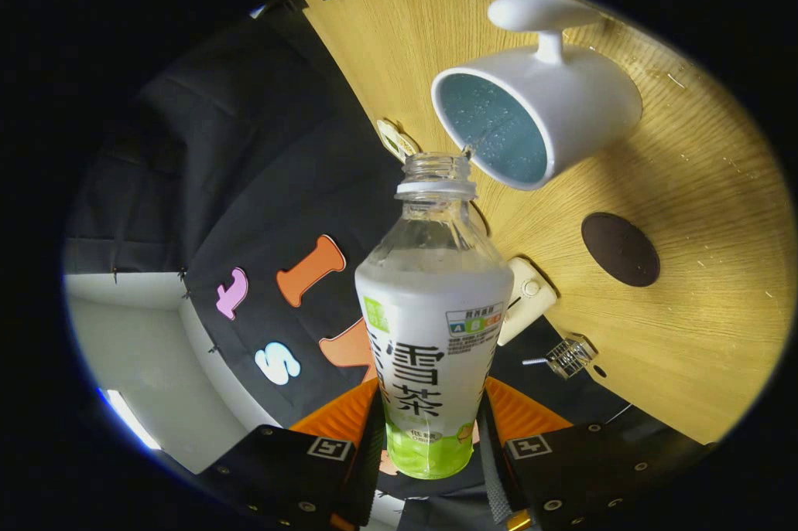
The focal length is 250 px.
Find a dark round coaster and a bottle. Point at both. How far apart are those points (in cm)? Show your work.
Dark round coaster: at (619, 245), depth ≈ 19.6 cm
Bottle: at (433, 276), depth ≈ 7.6 cm
Gap across the image ≈ 18.4 cm
Depth gap = 19.6 - 7.6 = 12.0 cm
Straight-line distance = √(gap across the image² + depth gap²) = √(18.4² + 12.0²) = 22.0 cm
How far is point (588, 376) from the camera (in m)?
0.71
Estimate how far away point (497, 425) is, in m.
0.09
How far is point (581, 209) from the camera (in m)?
0.22
